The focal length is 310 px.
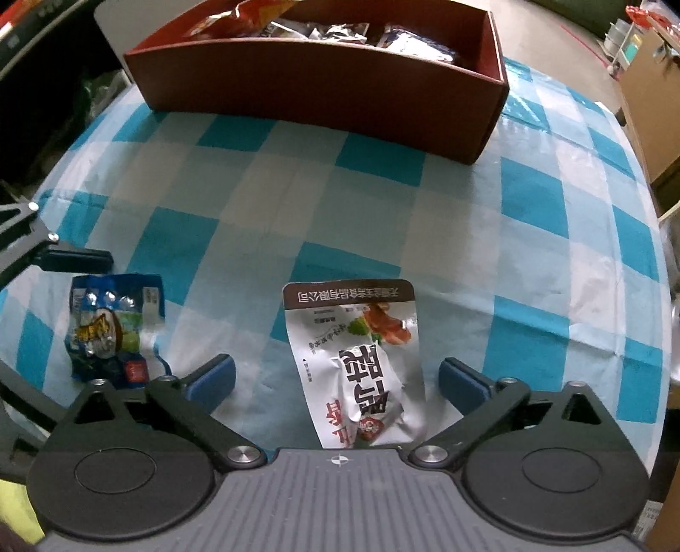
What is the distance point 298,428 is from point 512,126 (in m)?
0.267

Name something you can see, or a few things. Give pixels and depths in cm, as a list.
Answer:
- white packet (361, 365): 12.9 cm
- red box (323, 89): 17.2 cm

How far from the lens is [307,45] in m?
0.142

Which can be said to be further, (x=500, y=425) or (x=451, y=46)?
(x=451, y=46)

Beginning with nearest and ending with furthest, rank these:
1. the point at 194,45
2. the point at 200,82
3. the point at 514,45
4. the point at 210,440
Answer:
the point at 210,440 < the point at 194,45 < the point at 200,82 < the point at 514,45

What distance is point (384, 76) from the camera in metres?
0.151

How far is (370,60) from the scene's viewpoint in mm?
143

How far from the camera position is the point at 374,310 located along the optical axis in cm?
13.0

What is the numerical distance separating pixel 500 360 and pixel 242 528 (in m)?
0.152

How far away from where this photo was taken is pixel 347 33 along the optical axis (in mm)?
206

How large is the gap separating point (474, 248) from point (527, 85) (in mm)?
237

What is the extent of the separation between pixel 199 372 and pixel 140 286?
82mm

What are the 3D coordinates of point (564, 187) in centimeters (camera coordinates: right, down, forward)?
(17.0, -7.6, 18.7)

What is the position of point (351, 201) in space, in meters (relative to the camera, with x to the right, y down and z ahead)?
(0.006, -0.050, 0.181)

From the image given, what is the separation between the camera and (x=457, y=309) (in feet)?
0.526

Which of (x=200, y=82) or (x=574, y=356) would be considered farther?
(x=200, y=82)

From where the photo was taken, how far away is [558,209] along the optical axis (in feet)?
0.590

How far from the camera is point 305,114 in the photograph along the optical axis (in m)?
0.195
